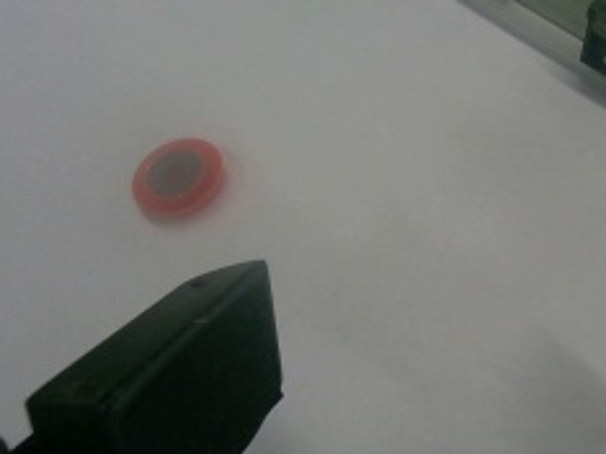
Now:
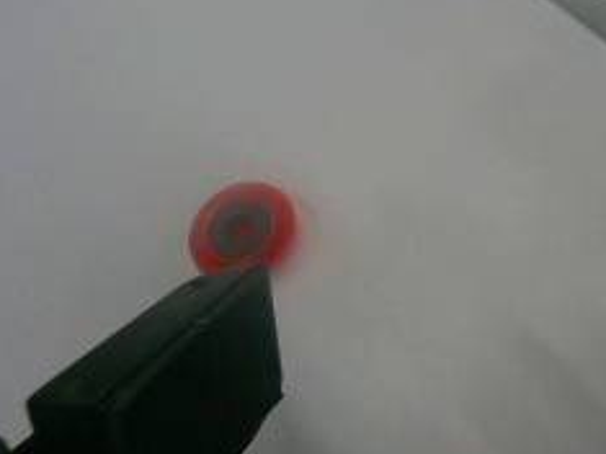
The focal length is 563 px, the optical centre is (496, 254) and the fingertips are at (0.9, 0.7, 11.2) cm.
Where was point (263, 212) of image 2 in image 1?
[197, 162]
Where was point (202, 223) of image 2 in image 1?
[144, 172]
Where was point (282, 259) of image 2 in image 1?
[212, 200]
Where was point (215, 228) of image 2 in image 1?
[155, 175]
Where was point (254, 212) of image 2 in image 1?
[188, 162]
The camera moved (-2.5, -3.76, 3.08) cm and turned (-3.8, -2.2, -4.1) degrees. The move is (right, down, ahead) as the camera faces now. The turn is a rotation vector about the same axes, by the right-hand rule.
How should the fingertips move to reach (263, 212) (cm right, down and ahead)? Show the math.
In image 1: (197, 162)
Lens distortion: small
With the camera's turn undone = (197, 162) rotated by (3.8, 2.2, 4.1) degrees = (229, 105)
Disparity in y = 105 − 212 = -107 px
Pixels from centre = 105 − 254 = -149 px
Depth = (focal length × move down − pixels from centre × move ahead) ÷ disparity = (563 × (-3.76) − (-149) × 3.08) ÷ (-107) = (-2116.88 − (-458.92)) ÷ (-107) = -1657.96 ÷ (-107) = 15.5 cm
Right of the camera = (x − centre x) × depth ÷ focal length = (263 − 496) × 15.5 ÷ 563 = -6.4 cm
Down from the camera = (y − centre y) × depth ÷ focal length = (212 − 254) × 15.5 ÷ 563 = -1.2 cm
From the fingertips = (right, down, depth) − fingertips = (-6.4, -1.2, 15.5) − (0.9, 0.7, 11.2) = (-7.3, -1.9, 4.3) cm
Would the fingertips close on that exact spot? no
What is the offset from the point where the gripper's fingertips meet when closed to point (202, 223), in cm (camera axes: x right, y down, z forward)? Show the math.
In image 1: (144, 172)
Lens distortion: small
With the camera's turn undone = (144, 172) rotated by (3.8, 2.2, 4.1) degrees = (177, 112)
Disparity in y = 112 − 223 = -111 px
Pixels from centre = 112 − 254 = -142 px
Depth = (focal length × move down − pixels from centre × move ahead) ÷ disparity = (563 × (-3.76) − (-142) × 3.08) ÷ (-111) = (-2116.88 − (-437.36)) ÷ (-111) = -1679.52 ÷ (-111) = 15.1 cm
Right of the camera = (x − centre x) × depth ÷ focal length = (202 − 496) × 15.1 ÷ 563 = -7.9 cm
Down from the camera = (y − centre y) × depth ÷ focal length = (223 − 254) × 15.1 ÷ 563 = -0.8 cm
From the fingertips = (right, down, depth) − fingertips = (-7.9, -0.8, 15.1) − (0.9, 0.7, 11.2) = (-8.8, -1.5, 3.9) cm
Would the fingertips close on that exact spot? no
